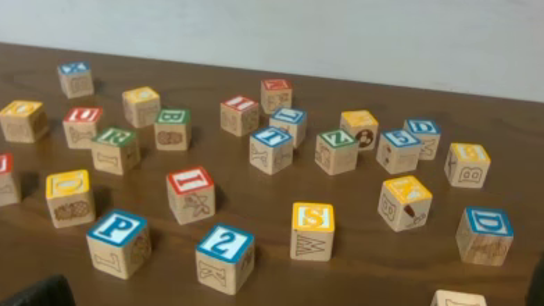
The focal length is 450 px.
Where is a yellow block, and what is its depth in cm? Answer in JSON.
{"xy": [67, 182], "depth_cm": 34.0}
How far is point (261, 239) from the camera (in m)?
0.346
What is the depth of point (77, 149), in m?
0.431
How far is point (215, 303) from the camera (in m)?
0.293
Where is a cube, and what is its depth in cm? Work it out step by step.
Position in the image: (224, 252)
Endpoints: (214, 287), (235, 228)
Size in pixels = √((235 − 214)² + (287 − 228)²) = 63 px
Real size ≈ 4.1 cm
Depth = focal length × real size ÷ size in pixels = 450 × 4.1 ÷ 63 = 29.3 cm
